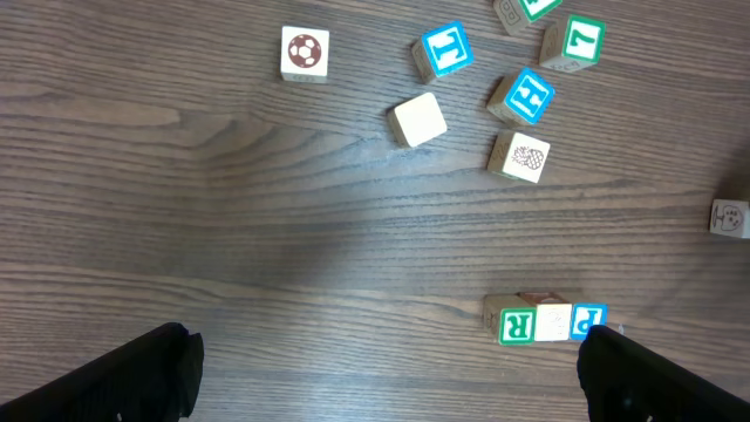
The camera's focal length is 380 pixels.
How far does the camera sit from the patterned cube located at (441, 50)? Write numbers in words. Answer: Twenty-six centimetres.
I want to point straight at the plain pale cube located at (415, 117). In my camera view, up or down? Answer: Up.
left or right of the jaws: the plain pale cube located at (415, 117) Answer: Right.
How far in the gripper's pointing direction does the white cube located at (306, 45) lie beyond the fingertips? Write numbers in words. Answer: Twenty centimetres.
